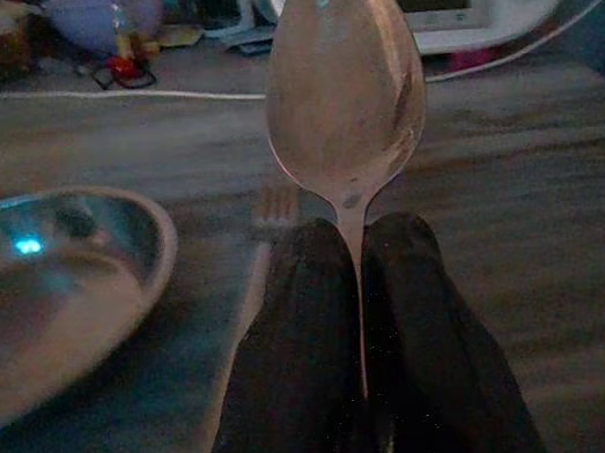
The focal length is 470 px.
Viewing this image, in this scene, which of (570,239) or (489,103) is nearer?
(570,239)

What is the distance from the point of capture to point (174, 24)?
0.610 m

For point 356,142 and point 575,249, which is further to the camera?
point 575,249

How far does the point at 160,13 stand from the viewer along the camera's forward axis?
1.803ft

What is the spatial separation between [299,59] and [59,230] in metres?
0.169

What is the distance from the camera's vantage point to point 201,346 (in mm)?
188

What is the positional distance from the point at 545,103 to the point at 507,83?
49 mm

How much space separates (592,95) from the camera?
1.094 feet

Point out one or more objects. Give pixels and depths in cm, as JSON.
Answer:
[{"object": "spoon", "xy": [346, 81], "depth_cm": 12.3}, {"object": "fork", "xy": [263, 243], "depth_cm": 23.5}]

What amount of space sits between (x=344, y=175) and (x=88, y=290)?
151 millimetres

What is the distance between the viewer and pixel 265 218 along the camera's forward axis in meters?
0.253

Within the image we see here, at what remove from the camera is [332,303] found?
68 mm

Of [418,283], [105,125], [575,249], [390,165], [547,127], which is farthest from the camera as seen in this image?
[105,125]

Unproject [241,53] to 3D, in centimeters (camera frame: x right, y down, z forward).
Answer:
(-6.8, -19.3, 51.9)

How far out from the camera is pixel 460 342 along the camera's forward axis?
2.40 inches

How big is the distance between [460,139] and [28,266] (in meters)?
0.266

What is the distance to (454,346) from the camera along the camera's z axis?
0.060 meters

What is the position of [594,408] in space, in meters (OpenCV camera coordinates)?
(0.092, 0.057, 0.146)
